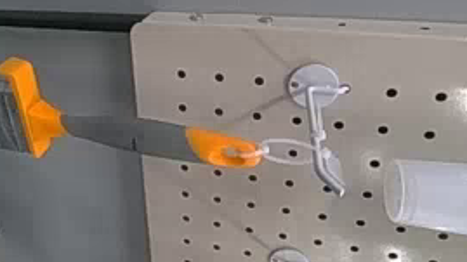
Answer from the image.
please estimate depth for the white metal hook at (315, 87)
Somewhere near 0.254 metres.
